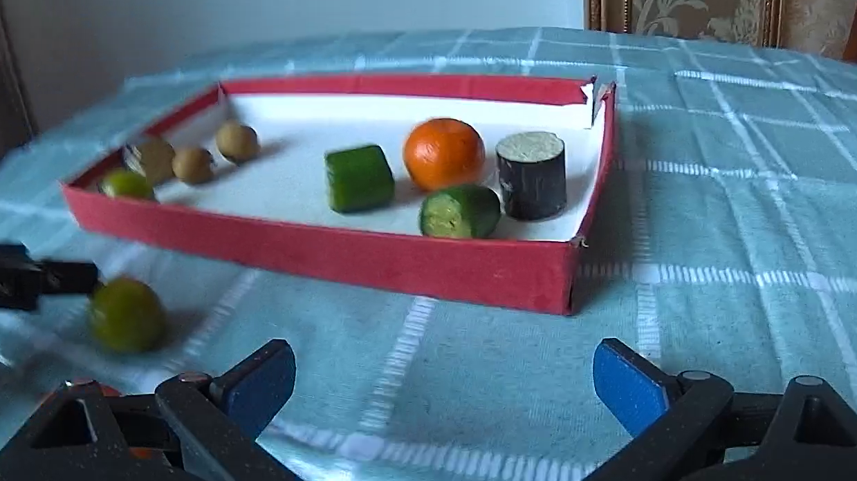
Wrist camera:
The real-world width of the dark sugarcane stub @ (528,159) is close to 3.3 cm.
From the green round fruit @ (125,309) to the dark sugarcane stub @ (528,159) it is 19.0 cm.
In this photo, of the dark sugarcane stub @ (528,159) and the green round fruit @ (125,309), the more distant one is the dark sugarcane stub.
